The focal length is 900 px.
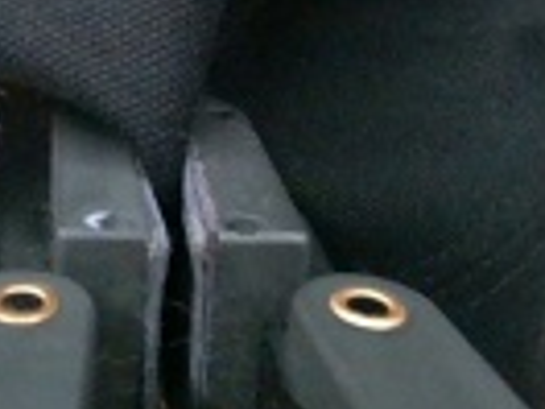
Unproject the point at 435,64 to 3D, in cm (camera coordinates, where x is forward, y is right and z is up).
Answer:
(11.9, 2.0, 1.8)

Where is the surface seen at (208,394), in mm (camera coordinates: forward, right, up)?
(83, -6, -17)

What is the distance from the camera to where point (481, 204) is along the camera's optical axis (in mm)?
123

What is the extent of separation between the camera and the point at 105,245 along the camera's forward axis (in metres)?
0.076

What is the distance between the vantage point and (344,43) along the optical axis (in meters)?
0.116

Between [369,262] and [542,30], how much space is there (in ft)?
0.121

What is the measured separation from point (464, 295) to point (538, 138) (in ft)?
0.075

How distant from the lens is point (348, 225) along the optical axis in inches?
4.88

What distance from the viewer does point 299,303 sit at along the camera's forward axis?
2.95 inches

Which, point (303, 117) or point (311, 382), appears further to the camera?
point (303, 117)

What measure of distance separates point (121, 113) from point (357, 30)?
0.136 feet

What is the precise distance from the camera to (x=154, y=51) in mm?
84

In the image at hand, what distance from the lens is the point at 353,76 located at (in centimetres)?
11.8

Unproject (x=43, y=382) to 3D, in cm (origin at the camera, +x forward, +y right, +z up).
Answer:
(6.1, -1.5, -1.2)

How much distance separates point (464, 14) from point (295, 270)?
0.175ft

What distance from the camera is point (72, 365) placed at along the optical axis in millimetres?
63

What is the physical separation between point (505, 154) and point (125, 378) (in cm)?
6.3

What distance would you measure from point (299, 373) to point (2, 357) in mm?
24

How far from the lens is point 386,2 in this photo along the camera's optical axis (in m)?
0.114
